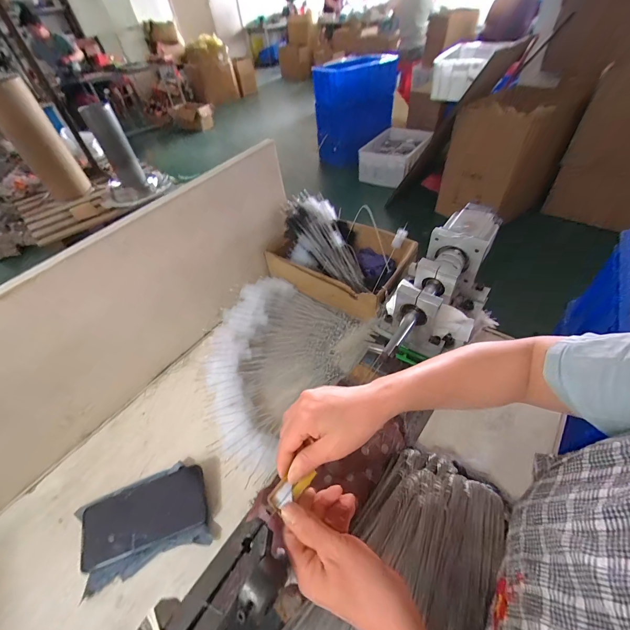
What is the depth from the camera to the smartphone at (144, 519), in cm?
41.2
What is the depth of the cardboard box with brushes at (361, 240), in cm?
64.6
